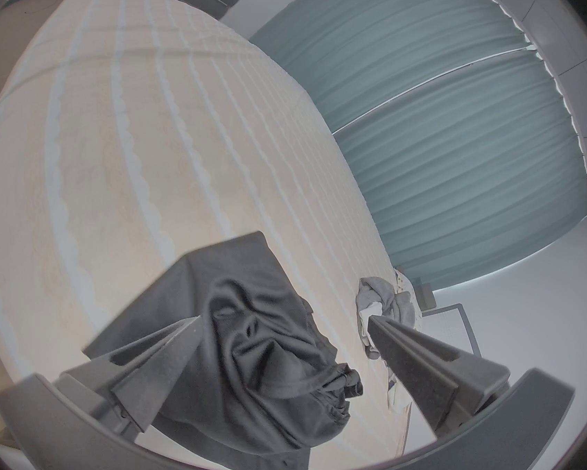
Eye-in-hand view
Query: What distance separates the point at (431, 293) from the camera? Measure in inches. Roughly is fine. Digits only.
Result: 54
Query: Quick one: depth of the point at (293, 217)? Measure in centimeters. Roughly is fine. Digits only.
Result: 33
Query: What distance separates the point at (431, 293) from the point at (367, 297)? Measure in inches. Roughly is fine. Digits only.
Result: 57
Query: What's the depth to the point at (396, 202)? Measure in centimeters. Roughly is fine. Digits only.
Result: 139
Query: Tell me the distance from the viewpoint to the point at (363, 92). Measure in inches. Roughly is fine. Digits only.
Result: 47
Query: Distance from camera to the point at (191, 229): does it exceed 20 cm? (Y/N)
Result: N
